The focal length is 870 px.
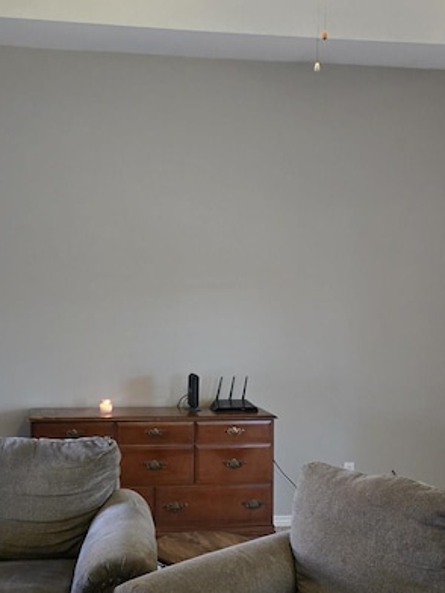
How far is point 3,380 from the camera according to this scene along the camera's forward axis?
4965mm

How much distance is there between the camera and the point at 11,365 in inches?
196

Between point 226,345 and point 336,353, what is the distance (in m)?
0.70

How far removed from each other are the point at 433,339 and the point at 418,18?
1.92 m

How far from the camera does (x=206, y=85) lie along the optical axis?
5.27m

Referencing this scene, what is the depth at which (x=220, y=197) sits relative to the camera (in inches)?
208

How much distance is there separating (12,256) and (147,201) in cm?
86

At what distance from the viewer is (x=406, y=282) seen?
5.51 metres

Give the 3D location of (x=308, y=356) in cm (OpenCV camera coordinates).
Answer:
(52, 37, 537)

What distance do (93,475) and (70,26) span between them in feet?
8.38

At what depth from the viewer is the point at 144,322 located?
5154mm

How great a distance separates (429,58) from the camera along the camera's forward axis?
17.3ft

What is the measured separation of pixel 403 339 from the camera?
549 cm

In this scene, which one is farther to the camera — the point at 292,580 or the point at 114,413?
the point at 114,413

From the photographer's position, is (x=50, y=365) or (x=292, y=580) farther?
(x=50, y=365)

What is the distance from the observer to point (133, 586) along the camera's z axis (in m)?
2.34

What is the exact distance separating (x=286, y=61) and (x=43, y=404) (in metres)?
2.54

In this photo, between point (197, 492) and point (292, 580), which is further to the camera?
point (197, 492)

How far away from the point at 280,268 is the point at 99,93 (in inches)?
59.7

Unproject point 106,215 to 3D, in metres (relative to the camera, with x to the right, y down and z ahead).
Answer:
(-0.69, -0.48, 5.12)

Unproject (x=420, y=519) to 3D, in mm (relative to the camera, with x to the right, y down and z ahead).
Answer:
(543, 618, 2441)
